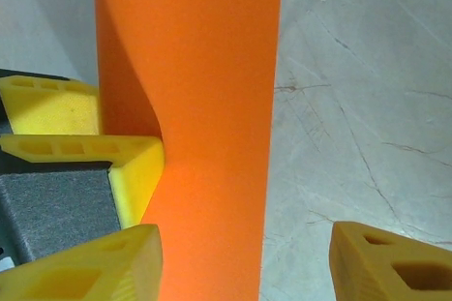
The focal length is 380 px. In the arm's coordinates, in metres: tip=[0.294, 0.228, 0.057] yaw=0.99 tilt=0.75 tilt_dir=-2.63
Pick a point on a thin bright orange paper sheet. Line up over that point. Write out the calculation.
Thin bright orange paper sheet: at (188, 0)
Where the gripper would land: (331, 189)
Offset right in the picture ≈ -0.058 m
Offset up in the picture ≈ 0.066 m
Picture right, in the arm's axes = (cos(yaw), sin(yaw)) = (cos(0.99), sin(0.99)) = (0.549, 0.836)
Picture up, in the arm's axes = (-sin(yaw), cos(yaw)) = (-0.836, 0.549)
Move = offset right * picture right + offset up * picture up = -0.058 * (0.549, 0.836) + 0.066 * (-0.836, 0.549) = (-0.087, -0.012) m
Goal = tip + move = (0.294, 0.228) + (-0.087, -0.012) = (0.207, 0.216) m
Distance to move = sqrt((-0.087)^2 + (-0.012)^2) = 0.088 m
Lined up before the move (within 0.02 m)? 0.088 >= 0.02, so no
